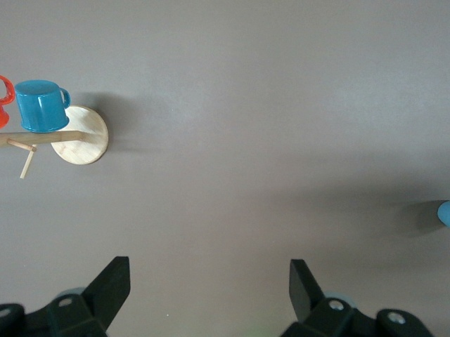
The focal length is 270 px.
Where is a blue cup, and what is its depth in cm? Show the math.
Position in the image: (41, 102)
Edges: (42, 80), (42, 132)
Size in pixels = 132 - 80 = 52 px
Physical size ≈ 9.1 cm
Depth = focal length × physical size / size in pixels = 270 × 9.1 / 52 = 47.2 cm
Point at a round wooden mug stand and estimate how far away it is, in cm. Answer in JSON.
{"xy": [80, 143], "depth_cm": 60.1}
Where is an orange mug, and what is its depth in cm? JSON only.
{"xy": [8, 98], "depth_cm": 38.3}
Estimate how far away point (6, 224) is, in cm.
65.3
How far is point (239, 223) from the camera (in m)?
0.634
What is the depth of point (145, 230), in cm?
64.4
